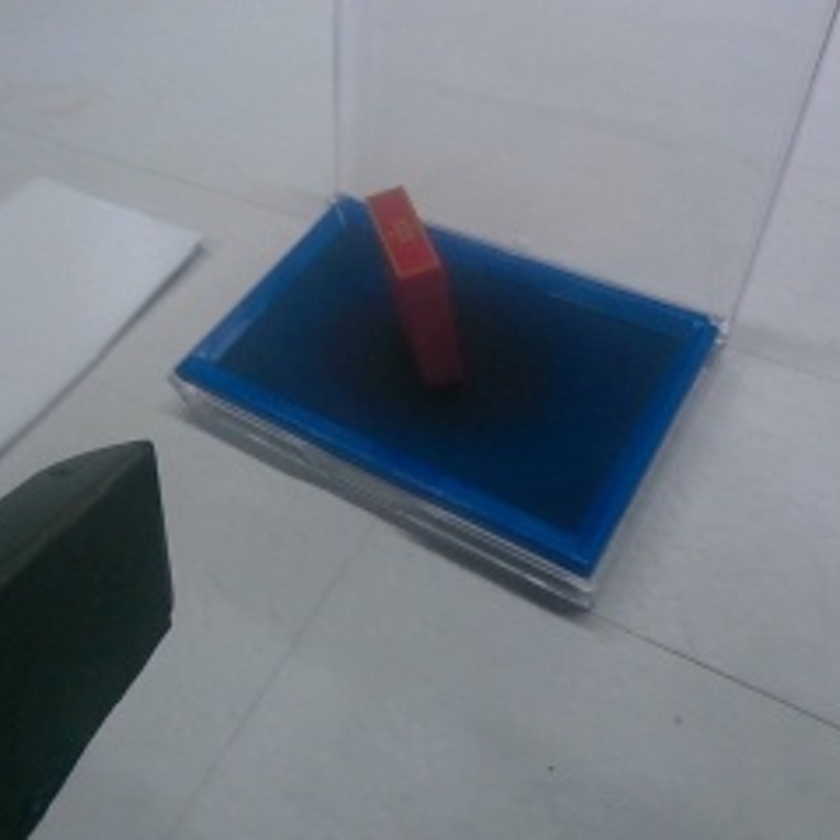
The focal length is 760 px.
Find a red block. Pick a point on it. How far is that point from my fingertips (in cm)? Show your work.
Where the fingertips would meet: at (531, 463), depth: about 11.2 cm
Red block: at (418, 274), depth: about 17.2 cm
Forward = object depth - fingertip depth = 17.2 - 11.2 = 6.0 cm
Right of the fingertips: about -2.1 cm
Down from the fingertips: about -3.9 cm
Straight-line distance = sqrt(forward^2 + right^2 + down^2) = sqrt(6.0^2 + (-2.1)^2 + (-3.9)^2) = 7.5 cm
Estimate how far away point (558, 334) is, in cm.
21.3
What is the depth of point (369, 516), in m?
0.204
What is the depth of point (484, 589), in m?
0.188
